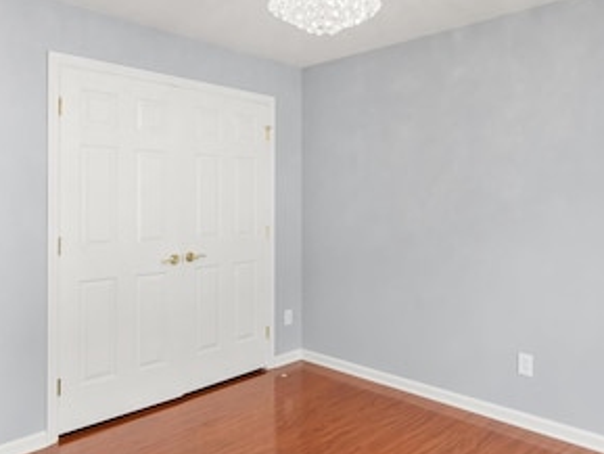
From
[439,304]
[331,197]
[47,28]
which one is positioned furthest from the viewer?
[331,197]

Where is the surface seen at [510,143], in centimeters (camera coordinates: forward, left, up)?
(321, -125, 51)

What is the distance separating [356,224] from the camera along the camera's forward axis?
4128 millimetres

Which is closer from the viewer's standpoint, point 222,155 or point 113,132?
point 113,132

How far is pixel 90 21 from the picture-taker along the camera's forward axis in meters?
3.14

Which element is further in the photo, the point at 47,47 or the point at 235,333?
the point at 235,333

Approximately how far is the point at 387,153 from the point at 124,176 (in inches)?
71.3

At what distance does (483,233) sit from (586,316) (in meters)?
0.73

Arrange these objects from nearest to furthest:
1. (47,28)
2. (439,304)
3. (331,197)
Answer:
1. (47,28)
2. (439,304)
3. (331,197)

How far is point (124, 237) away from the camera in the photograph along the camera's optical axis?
3430 mm

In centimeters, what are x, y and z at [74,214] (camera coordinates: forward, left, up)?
(318, 133, 9)

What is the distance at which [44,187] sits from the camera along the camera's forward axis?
303cm

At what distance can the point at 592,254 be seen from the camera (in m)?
2.92

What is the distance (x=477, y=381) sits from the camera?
11.3 ft

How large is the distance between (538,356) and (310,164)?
223 centimetres

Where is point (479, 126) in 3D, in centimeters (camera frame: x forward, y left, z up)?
(335, -111, 64)

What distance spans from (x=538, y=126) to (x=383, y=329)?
176 cm

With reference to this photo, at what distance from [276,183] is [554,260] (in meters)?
2.15

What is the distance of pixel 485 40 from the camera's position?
3276 millimetres

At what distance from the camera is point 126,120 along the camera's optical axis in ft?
11.1

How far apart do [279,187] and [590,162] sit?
90.0 inches

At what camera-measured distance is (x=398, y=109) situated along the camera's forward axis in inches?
149
